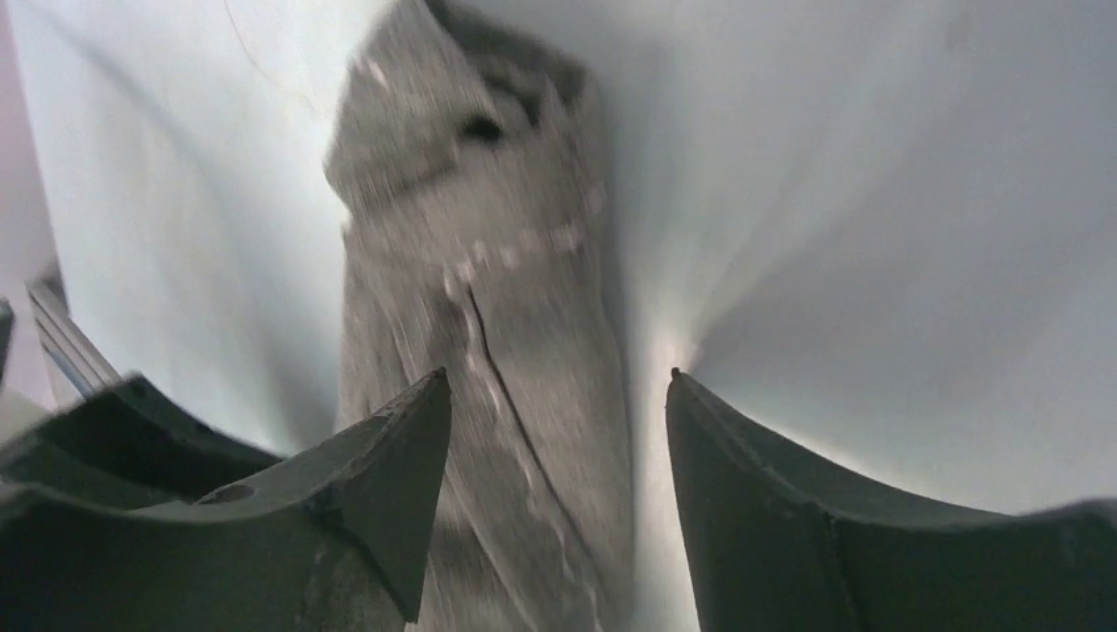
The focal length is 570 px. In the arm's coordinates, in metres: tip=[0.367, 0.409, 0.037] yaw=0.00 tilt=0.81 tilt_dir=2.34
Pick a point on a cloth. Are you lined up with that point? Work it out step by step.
Cloth: at (463, 161)
Spot straight below the gripper: (575, 369)
Gap right in the image ≈ -0.031 m
Gap up in the image ≈ 0.054 m
Image right, in the arm's axes = (cos(yaw), sin(yaw)) = (cos(0.00), sin(0.00)) = (1.000, 0.000)
Image up, in the arm's axes = (-sin(yaw), cos(yaw)) = (0.000, 1.000)
Move = gap right × image right + gap up × image up = -0.031 × (1.000, 0.000) + 0.054 × (0.000, 1.000) = (-0.031, 0.054) m
Goal = tip + move = (0.367, 0.409) + (-0.031, 0.054) = (0.336, 0.463) m
Length of the move = √((-0.031)² + 0.054²) = 0.062 m
Lined up (within 0.02 m)? 0.062 ≥ 0.02, so no
